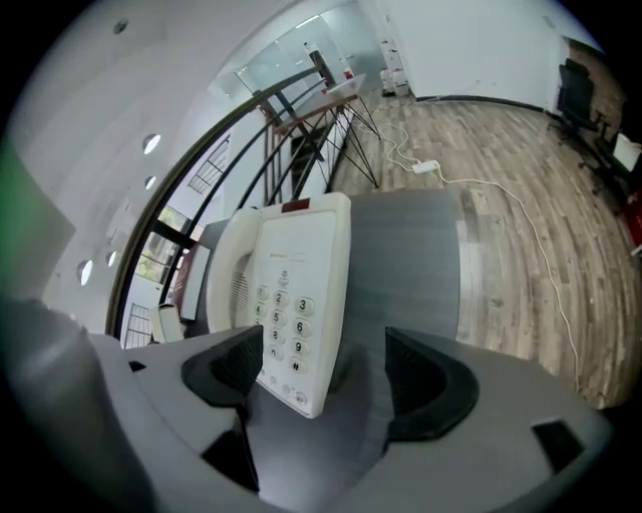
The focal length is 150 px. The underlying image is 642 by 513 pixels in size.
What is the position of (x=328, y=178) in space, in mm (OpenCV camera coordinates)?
(58, -822, 1509)

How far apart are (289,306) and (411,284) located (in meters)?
0.118

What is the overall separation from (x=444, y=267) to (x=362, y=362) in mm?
120

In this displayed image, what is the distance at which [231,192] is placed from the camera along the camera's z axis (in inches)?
80.73

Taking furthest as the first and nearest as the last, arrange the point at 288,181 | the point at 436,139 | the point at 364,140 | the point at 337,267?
the point at 288,181
the point at 364,140
the point at 436,139
the point at 337,267

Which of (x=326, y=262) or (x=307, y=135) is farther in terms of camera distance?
(x=307, y=135)

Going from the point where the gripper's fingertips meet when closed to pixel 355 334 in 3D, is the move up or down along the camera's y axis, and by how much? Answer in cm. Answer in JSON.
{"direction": "down", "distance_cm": 2.5}

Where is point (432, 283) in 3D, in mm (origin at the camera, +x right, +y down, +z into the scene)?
(103, 26, 123)

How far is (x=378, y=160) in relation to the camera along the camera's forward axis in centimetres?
133.3

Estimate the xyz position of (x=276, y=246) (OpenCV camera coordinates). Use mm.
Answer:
(-50, -9, 156)

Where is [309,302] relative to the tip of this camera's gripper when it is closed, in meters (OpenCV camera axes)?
(-0.004, -0.014, 0.017)

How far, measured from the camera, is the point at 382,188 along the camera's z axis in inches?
45.91

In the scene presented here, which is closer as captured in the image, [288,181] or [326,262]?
[326,262]

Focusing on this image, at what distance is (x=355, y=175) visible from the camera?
1403mm

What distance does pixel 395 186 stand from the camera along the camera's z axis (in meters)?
1.114

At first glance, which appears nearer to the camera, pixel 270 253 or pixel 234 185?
pixel 270 253

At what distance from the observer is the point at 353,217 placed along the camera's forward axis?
0.199 meters

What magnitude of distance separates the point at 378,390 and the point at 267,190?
3072 millimetres

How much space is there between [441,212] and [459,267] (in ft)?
0.217

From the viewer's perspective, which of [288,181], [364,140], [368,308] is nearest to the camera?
[368,308]

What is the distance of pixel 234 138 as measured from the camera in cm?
190.4

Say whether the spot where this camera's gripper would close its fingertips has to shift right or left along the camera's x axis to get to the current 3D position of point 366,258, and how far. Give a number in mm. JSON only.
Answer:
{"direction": "right", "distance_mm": 56}

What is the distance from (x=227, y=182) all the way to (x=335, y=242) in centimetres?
260.4

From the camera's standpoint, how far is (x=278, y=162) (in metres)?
2.685

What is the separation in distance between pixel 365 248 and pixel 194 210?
8.752 metres

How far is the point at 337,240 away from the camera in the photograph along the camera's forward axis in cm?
12.3

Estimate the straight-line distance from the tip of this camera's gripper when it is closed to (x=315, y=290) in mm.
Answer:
29
